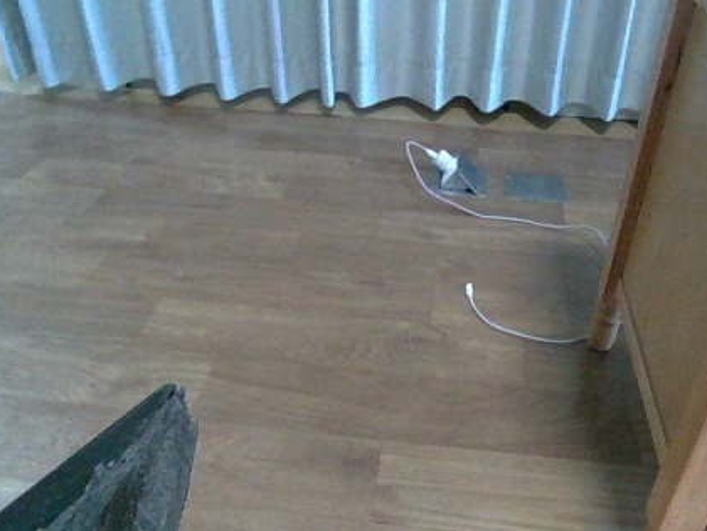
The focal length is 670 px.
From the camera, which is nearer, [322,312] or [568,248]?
[322,312]

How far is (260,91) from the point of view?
180.1cm

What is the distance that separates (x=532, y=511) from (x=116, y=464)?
72.3 cm

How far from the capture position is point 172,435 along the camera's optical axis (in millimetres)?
92

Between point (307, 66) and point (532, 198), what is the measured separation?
2.296 ft

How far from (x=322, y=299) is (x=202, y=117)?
832 millimetres

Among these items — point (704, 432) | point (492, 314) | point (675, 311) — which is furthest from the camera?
point (492, 314)

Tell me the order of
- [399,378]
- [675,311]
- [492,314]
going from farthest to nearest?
[492,314] → [399,378] → [675,311]

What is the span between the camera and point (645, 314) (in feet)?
2.397

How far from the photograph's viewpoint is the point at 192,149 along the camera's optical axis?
1542 mm

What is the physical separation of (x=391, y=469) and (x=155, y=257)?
1.948 feet

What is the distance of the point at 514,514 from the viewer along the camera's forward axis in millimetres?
717

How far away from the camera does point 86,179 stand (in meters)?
1.407

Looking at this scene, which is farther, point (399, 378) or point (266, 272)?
point (266, 272)

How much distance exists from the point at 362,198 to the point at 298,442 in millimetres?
637

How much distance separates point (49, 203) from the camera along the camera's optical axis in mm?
1322

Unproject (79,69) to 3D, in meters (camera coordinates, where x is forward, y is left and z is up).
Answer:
(1.820, 0.719, 0.514)

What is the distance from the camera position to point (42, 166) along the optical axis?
1.460 m

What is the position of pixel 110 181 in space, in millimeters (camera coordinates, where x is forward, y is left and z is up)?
(1400, 493, 171)

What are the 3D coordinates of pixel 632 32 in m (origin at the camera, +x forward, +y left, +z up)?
(1.539, -0.653, 0.544)

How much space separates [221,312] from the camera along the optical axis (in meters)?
1.031

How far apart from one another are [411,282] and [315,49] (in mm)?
827

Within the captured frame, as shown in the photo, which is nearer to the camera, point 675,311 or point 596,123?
point 675,311
